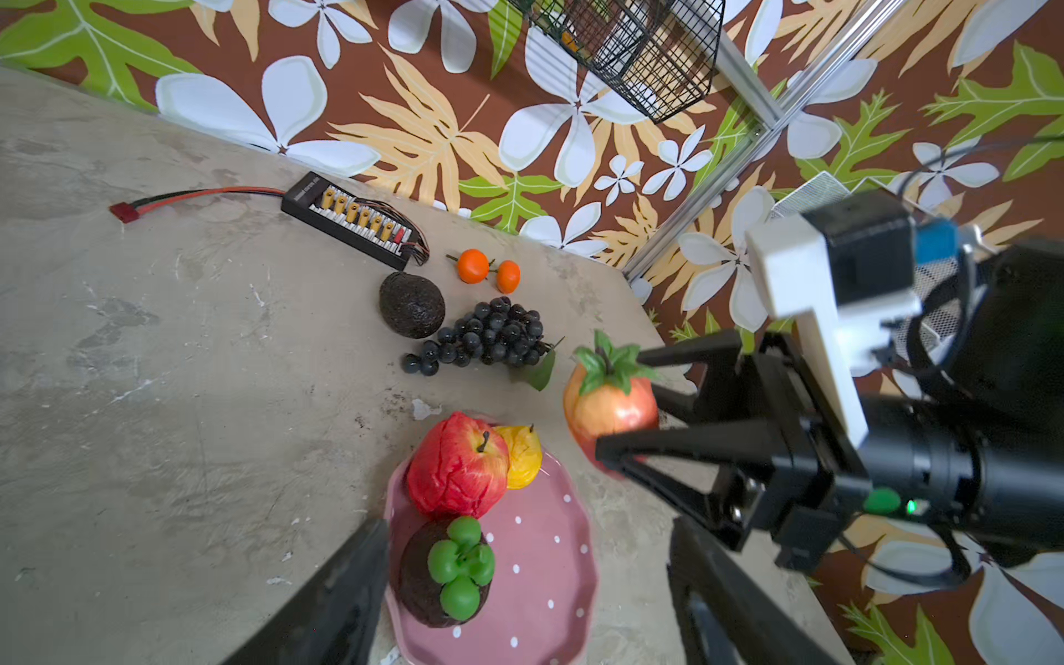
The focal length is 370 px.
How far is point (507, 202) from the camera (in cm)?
66.3
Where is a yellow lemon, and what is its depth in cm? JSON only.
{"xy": [521, 455], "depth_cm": 31.6}
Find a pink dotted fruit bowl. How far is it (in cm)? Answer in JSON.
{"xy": [535, 552], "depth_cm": 32.2}
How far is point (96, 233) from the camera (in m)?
0.29
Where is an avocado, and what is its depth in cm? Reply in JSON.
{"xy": [411, 306], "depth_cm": 35.7}
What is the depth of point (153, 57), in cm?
38.1
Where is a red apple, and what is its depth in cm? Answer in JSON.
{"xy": [457, 467], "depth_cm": 25.6}
